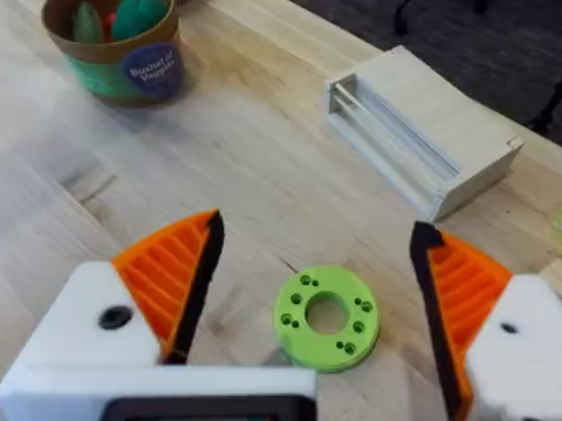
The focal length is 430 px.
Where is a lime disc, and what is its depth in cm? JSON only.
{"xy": [327, 318], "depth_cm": 37.4}
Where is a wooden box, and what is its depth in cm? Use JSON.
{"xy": [426, 133], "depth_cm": 42.4}
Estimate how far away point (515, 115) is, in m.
1.71
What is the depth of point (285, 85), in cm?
53.7
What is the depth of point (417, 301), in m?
0.39
